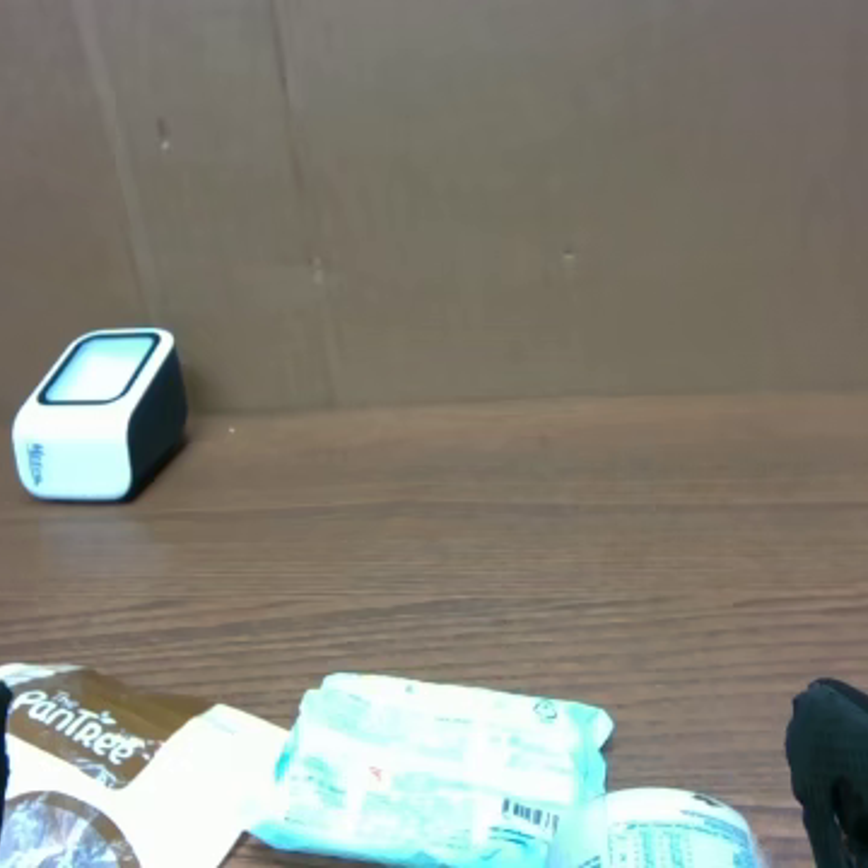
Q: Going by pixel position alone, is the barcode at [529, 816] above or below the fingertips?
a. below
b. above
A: a
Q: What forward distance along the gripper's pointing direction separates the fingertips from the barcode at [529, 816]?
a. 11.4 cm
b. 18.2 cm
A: a
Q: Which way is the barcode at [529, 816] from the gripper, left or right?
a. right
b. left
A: a
